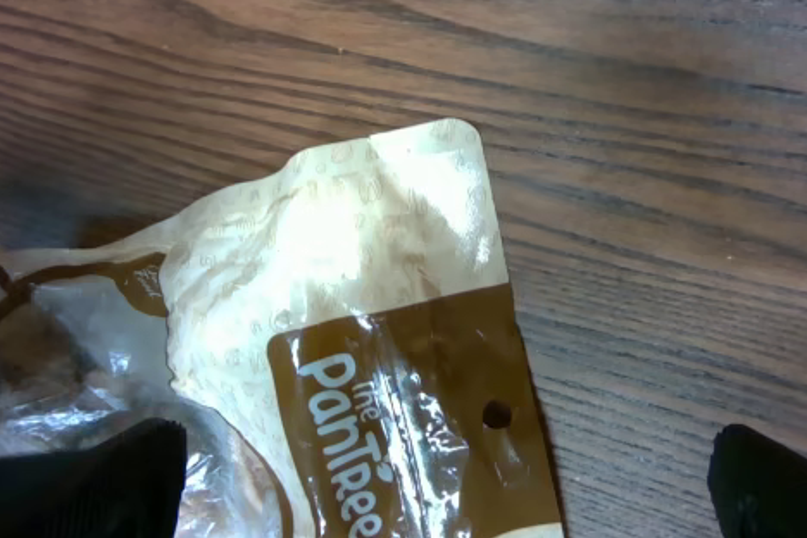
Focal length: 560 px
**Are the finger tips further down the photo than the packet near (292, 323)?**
yes

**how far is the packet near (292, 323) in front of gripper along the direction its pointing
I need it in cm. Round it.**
roughly 5 cm

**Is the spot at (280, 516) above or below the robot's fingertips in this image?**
below

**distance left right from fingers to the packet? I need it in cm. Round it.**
left: 4 cm

